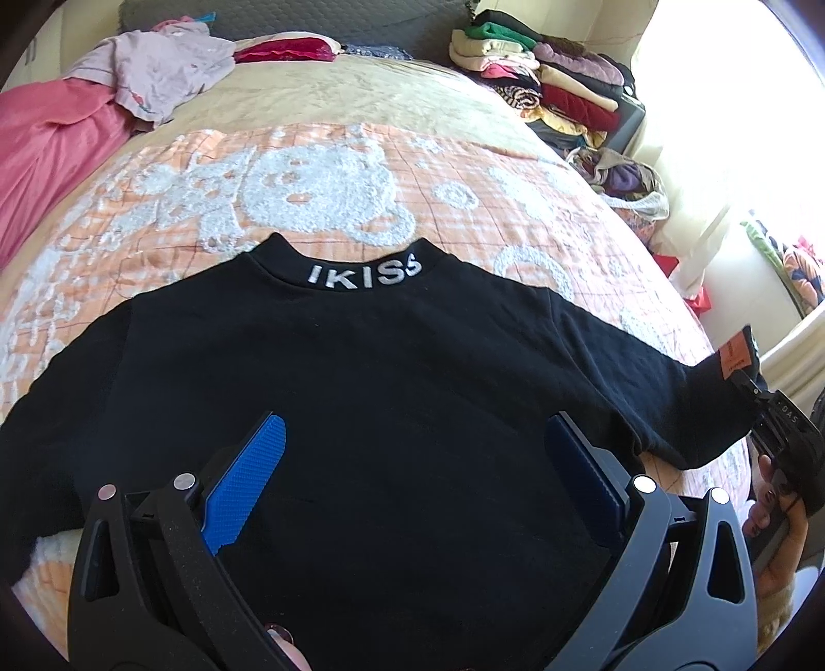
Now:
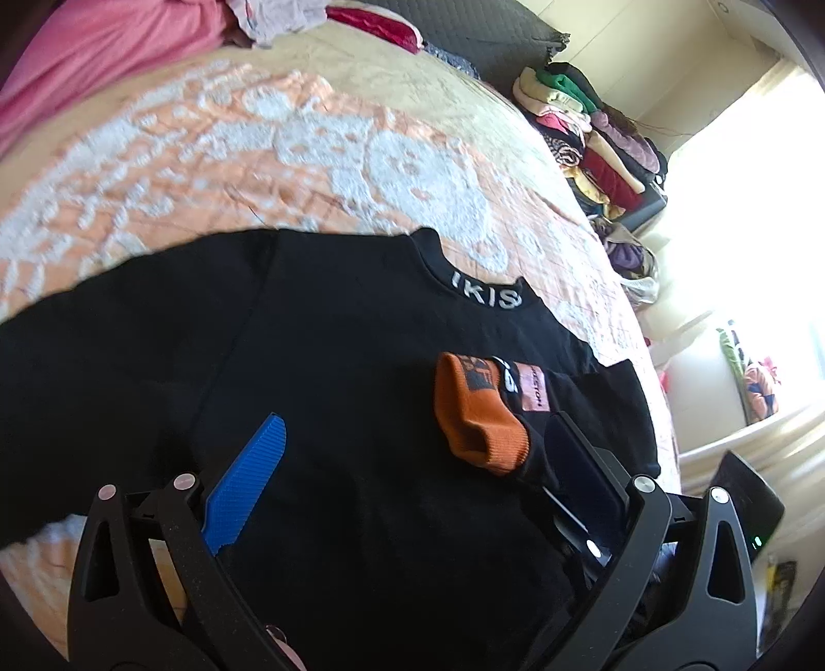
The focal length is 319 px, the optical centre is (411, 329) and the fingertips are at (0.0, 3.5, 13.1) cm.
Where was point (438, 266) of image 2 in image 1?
[288, 268]
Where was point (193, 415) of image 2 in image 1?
[73, 469]
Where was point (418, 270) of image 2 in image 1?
[263, 281]
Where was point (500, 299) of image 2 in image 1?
[379, 275]
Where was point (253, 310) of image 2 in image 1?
[116, 372]
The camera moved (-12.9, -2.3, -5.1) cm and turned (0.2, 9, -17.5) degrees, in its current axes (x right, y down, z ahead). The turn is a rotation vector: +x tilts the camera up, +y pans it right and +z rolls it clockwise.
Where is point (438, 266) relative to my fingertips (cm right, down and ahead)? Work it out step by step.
Match in image 1: (288, 268)
Lens distortion: small
Corrected for the turn = (288, 268) rotated by (-0.2, -9, 17.5) degrees = (254, 220)
Shift in x = 254 - 438 = -184 px
Pixels from centre = 254 - 411 = -157 px
Depth = (focal length * move right - pixels from centre * move ahead) / shift = (319 * (-12.9) - (-157) * (-5.1)) / (-184) = (-4115.1 - 800.7) / (-184) = -4915.8 / (-184) = 26.7 cm
Right of the camera = (x - centre x) * depth / focal length = (438 - 411) * 26.7 / 319 = 2.3 cm
Down from the camera = (y - centre y) * depth / focal length = (266 - 329) * 26.7 / 319 = -5.3 cm
From the fingertips = (right, down, depth) - fingertips = (2.3, -5.3, 26.7) - (0.0, 3.5, 13.1) = (2.3, -8.8, 13.6) cm
Between the fingers? no
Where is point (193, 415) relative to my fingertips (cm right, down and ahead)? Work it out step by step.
Match in image 1: (73, 469)
Lens distortion: too large to triangulate
Depth by eye: about 11.4 cm
Right of the camera: about -9.8 cm
Down from the camera: about 3.8 cm
From the fingertips = (right, down, depth) - fingertips = (-9.8, 3.8, 11.4) - (0.0, 3.5, 13.1) = (-9.8, 0.3, -1.7) cm
Between the fingers? no
